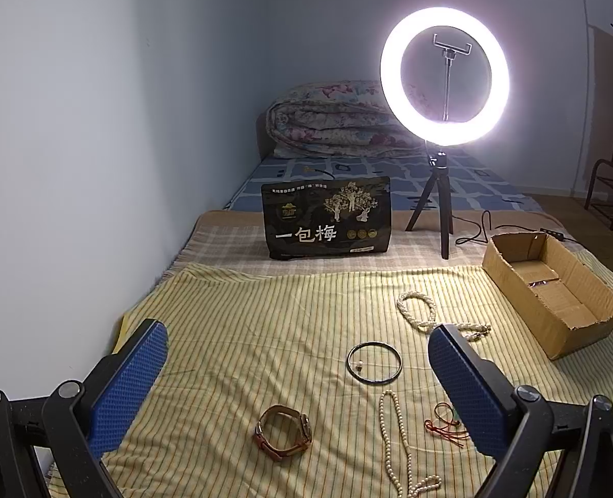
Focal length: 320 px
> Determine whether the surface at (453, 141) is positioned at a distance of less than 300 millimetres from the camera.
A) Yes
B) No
B
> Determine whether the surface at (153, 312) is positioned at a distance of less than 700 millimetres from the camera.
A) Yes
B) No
A
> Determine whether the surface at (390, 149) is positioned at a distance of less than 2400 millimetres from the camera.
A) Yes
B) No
A
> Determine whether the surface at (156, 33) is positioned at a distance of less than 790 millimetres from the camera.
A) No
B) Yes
B
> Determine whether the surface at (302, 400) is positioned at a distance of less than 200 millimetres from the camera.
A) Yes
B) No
B
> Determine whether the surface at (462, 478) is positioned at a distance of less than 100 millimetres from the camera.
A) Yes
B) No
B
